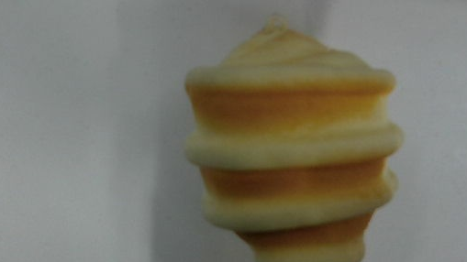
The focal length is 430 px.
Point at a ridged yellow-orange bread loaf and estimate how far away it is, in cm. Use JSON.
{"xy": [291, 144], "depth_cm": 10.3}
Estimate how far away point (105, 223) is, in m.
0.186
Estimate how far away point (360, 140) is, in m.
0.108
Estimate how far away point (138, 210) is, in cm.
18.4
